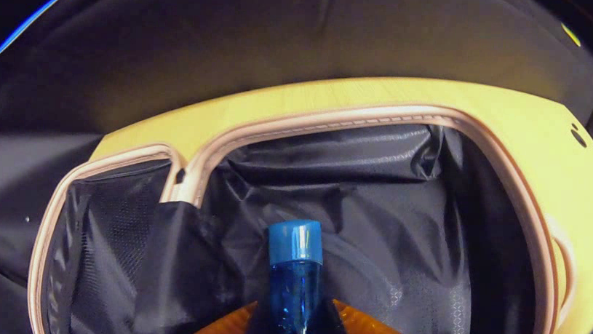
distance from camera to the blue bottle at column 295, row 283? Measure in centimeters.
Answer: 12.3
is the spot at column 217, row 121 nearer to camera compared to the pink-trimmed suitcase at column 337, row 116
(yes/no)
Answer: No
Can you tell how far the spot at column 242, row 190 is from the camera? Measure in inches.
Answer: 7.9
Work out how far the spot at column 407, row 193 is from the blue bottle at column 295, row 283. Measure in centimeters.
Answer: 12.4
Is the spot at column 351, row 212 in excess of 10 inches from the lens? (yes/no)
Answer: No
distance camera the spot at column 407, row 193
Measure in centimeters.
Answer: 18.0
